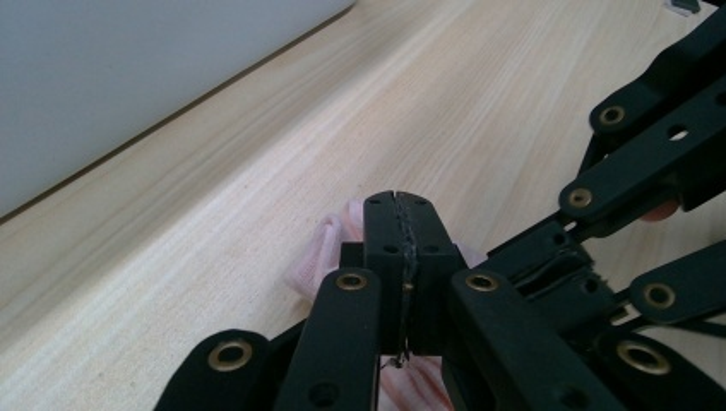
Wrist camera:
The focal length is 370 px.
**Question:** Assess if point <160, 264> is at a larger distance from the camera than point <588, 327>. Write 1 for yes and 0 for no.
**Answer:** 1

**Question:** Estimate the camera's range to point <406, 379>. Give it in meters.
**Answer:** 0.10 meters.

**Question:** Could you estimate how much farther point <127, 209> is from the camera than point <531, 268>? Give it in meters.
**Answer:** 0.06 meters.

**Question:** Find the depth of point <721, 146>. Give it in meters.
**Answer:** 0.08 meters.

**Question:** Tell me the distance from the viewpoint to point <665, 139>. Give it in meters.
**Answer:** 0.08 meters.

**Question:** From point <127, 209>, how far is point <406, 379>? Give it in meters.
**Answer:** 0.12 meters.

**Question:** In the actual world, point <531, 268> is how far from point <721, 146>? Give it in meters.
**Answer:** 0.05 meters.

